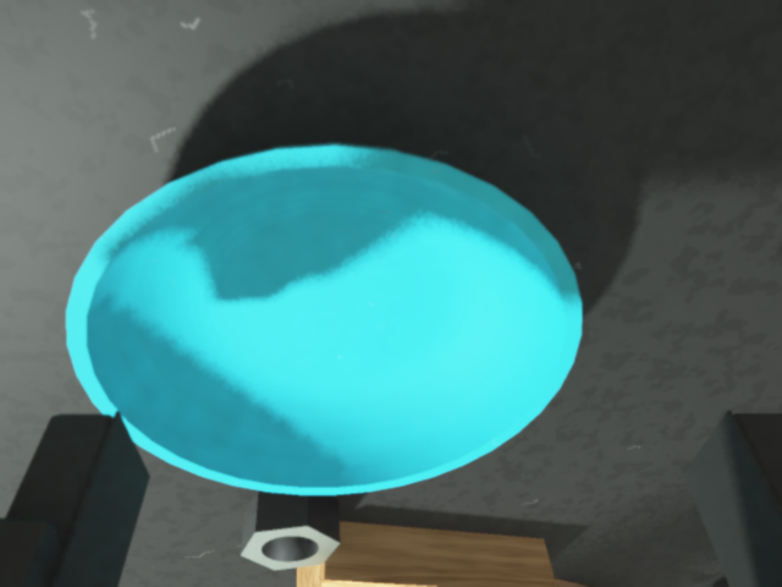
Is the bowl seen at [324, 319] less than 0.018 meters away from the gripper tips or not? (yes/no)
no

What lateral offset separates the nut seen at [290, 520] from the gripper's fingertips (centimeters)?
left: 3.4 centimeters

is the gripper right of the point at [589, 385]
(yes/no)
no

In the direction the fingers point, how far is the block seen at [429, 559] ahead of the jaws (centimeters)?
roughly 2.5 centimeters

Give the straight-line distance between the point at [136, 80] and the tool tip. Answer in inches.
roughly 3.0 inches

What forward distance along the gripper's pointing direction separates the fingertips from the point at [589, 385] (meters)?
roughly 0.039 meters

